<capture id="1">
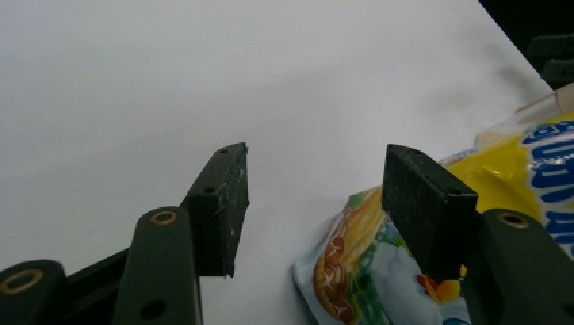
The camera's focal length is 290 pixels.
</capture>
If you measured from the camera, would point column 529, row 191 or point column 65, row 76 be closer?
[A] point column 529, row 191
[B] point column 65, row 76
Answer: [A]
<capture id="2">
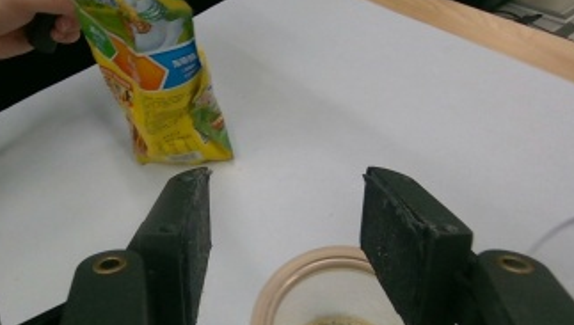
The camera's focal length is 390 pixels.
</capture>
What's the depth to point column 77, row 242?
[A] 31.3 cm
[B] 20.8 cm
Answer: [A]
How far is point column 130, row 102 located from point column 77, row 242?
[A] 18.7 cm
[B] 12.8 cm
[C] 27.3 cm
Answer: [B]
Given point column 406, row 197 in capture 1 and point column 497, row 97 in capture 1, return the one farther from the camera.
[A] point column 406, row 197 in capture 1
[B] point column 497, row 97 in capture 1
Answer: [B]
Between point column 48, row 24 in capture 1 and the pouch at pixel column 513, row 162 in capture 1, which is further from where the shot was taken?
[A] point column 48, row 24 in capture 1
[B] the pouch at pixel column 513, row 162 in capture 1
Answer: [A]
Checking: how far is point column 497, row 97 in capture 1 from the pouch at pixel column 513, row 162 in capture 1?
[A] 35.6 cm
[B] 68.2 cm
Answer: [A]
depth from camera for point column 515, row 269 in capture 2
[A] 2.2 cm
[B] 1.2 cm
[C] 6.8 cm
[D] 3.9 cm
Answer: [C]
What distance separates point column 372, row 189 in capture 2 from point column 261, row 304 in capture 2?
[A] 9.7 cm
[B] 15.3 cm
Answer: [A]
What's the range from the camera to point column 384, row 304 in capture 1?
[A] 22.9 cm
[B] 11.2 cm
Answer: [B]
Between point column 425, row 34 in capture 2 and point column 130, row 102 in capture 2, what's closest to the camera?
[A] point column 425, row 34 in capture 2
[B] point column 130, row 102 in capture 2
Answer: [B]
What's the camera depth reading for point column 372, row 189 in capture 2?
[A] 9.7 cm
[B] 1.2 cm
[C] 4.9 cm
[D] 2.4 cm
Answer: [A]
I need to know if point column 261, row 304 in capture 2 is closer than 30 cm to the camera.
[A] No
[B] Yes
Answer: [B]
